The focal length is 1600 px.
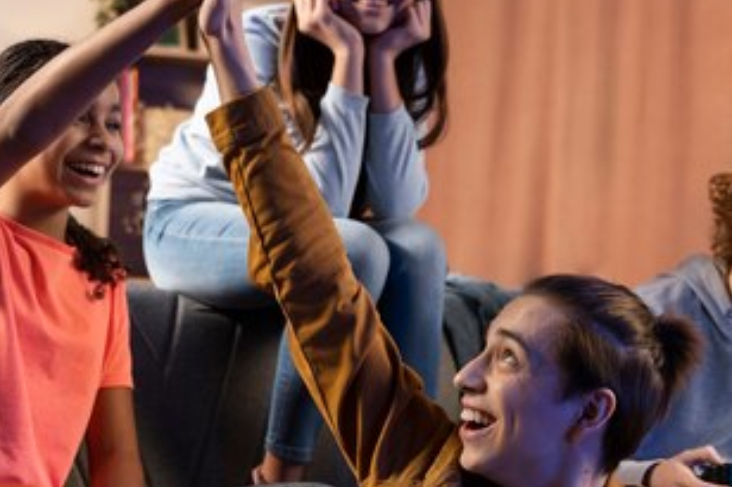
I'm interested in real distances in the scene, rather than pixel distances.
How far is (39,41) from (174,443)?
774 mm

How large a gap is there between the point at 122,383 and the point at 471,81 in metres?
3.30

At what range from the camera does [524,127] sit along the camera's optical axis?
205 inches

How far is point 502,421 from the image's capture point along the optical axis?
1638 mm

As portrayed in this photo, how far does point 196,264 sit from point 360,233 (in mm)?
346

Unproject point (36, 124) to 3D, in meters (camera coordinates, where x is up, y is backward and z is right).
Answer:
(0.14, -1.85, -0.38)

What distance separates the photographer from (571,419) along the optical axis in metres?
1.67

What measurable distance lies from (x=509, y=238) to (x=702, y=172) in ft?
2.50

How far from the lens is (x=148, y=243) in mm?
2738

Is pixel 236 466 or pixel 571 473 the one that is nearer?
pixel 571 473

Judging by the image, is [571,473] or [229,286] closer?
[571,473]

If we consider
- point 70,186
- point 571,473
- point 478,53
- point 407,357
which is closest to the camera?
point 571,473

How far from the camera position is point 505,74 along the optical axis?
5269mm

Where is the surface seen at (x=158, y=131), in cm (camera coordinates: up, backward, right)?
(38, -550, -71)

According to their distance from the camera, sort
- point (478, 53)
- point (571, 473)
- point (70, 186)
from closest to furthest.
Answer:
point (571, 473)
point (70, 186)
point (478, 53)

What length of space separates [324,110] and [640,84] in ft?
8.47

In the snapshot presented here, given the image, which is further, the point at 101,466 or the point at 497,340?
the point at 101,466

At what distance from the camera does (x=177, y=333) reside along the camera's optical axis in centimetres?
271

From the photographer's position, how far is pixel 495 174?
529cm

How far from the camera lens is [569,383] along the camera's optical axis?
5.45ft

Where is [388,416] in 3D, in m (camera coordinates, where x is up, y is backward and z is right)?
(-0.18, -1.70, 0.02)

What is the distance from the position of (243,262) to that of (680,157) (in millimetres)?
2482

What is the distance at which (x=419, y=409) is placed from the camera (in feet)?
5.64
